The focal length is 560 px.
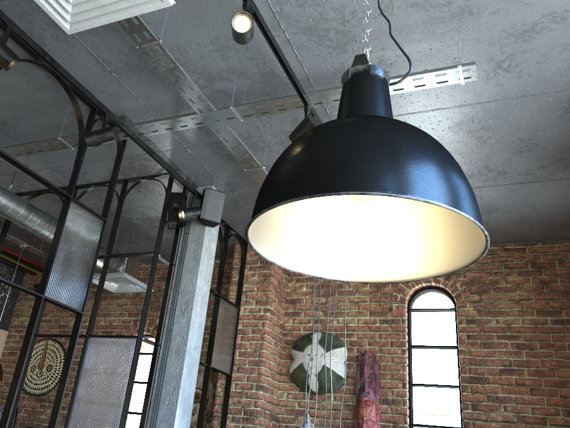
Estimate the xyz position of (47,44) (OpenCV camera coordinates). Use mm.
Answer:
(-1294, -922, 2906)

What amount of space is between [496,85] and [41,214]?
3.51 m

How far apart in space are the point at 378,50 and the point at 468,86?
0.57m

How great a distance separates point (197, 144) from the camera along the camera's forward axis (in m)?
3.75

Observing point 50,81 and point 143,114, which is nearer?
point 50,81

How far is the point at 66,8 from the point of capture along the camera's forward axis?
6.67 ft

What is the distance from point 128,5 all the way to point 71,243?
1623 millimetres

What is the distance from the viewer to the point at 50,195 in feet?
15.5

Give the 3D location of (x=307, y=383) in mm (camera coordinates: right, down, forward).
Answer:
(193, 1447, 4847)

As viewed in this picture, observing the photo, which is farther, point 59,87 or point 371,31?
point 59,87

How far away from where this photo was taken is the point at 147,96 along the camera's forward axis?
10.8 ft

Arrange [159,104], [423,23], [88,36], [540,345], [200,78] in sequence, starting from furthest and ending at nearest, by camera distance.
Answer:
[540,345], [159,104], [200,78], [88,36], [423,23]

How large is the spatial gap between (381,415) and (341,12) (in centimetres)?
333

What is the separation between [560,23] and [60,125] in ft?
9.79

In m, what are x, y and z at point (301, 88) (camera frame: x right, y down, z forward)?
(0.08, -0.65, 2.86)

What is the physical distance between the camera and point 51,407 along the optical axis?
581 centimetres

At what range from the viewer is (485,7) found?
2.49m

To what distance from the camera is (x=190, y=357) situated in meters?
3.82

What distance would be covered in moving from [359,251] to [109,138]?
2063mm

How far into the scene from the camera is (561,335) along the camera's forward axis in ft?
14.5

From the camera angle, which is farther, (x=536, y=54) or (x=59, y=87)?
(x=59, y=87)

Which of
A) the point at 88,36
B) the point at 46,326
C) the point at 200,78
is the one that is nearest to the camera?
the point at 88,36

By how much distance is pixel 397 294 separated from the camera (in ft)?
16.3
